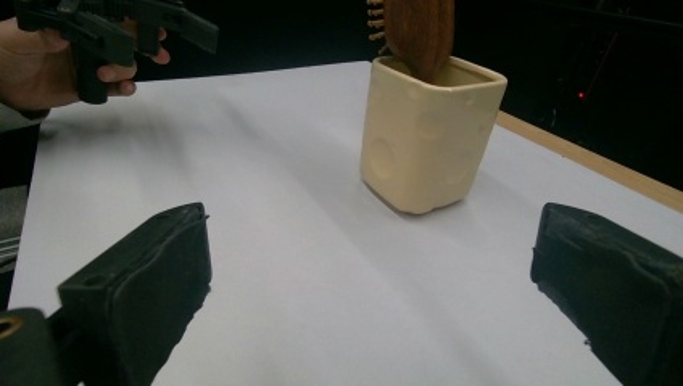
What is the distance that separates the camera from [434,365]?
0.608 ft

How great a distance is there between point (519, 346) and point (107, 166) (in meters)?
0.36

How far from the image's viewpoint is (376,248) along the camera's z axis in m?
0.26

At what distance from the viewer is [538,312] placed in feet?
0.71

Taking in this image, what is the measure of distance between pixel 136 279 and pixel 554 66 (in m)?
1.69

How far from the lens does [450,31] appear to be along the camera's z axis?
0.833ft

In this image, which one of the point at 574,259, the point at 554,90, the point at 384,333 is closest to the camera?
the point at 574,259

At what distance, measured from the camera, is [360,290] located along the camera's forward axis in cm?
22.4

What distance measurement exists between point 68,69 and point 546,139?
1.838 ft

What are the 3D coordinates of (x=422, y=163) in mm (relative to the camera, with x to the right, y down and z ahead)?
(59, -21, 253)

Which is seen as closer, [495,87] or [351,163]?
[495,87]

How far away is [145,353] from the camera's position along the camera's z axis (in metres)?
0.06

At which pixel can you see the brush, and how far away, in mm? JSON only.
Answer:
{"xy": [418, 31], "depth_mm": 245}

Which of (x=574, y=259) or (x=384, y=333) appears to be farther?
(x=384, y=333)

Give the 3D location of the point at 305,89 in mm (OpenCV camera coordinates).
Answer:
(-53, -153, 518)

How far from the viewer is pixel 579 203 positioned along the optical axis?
326mm

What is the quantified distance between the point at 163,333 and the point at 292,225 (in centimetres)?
20.2

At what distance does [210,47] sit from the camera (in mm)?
334

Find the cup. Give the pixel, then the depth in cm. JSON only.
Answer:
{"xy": [427, 134], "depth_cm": 24.0}
